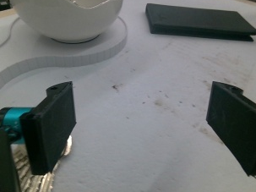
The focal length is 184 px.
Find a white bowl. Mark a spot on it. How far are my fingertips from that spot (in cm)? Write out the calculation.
Where the fingertips would meet: at (141, 100), depth ≈ 11.2 cm
White bowl: at (68, 14), depth ≈ 18.7 cm
Forward = object depth − fingertip depth = 18.7 − 11.2 = 7.5 cm
Right of the fingertips ≈ -6.8 cm
Down from the fingertips ≈ -8.4 cm
Straight-line distance = √(forward² + right² + down²) = √(7.5² + (-6.8)² + (-8.4)²) = 13.2 cm
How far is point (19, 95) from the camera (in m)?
0.18
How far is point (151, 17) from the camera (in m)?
0.32
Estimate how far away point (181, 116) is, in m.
0.18
